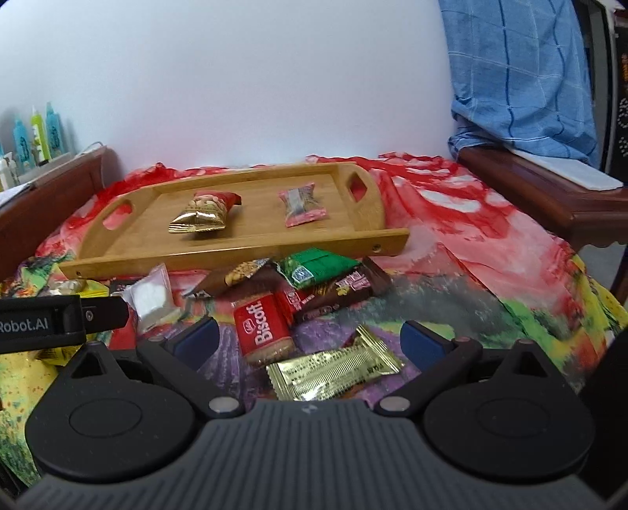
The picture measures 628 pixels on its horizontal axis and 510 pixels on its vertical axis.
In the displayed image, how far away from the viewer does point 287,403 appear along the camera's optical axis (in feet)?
0.19

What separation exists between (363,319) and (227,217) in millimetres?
215

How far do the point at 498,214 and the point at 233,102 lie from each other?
0.62 meters

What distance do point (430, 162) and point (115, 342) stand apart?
2.215 ft

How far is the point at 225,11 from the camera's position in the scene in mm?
514

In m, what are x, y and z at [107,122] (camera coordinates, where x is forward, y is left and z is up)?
(0.641, 0.590, 0.370)

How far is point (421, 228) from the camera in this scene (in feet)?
0.92

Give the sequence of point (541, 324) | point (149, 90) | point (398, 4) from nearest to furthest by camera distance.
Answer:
point (541, 324) → point (398, 4) → point (149, 90)

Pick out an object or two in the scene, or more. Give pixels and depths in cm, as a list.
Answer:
- red-and-gold nut packet (206, 214): 29.5 cm
- red Biscoff pack (263, 334): 19.1 cm
- brown bar (342, 290): 21.7 cm
- green packet (314, 267): 21.7 cm
- pink wrapped snack (302, 206): 31.8 cm
- white candy bag (153, 300): 21.7 cm

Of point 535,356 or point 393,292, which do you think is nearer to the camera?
point 535,356

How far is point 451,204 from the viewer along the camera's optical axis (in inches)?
14.93

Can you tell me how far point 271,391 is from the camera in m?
0.17

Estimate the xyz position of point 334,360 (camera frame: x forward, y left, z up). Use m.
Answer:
(0.171, -0.015, -0.068)

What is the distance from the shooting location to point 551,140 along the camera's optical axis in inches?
20.57

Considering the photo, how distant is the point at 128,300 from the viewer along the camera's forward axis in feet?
0.72

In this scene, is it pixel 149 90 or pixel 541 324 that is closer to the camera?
pixel 541 324

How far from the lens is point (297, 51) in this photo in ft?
1.90

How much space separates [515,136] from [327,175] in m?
0.48
